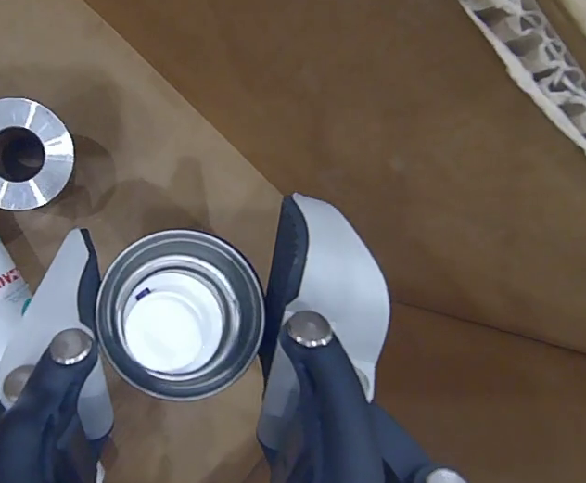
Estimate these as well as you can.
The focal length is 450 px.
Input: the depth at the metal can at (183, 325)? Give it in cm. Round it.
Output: Approx. 10cm.
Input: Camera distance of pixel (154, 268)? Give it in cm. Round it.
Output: Approx. 11cm.
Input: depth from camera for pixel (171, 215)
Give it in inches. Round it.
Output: Approx. 8in.
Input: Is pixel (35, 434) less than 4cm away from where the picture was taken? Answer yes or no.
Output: No.
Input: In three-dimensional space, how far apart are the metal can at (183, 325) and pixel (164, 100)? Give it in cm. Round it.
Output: Approx. 14cm.
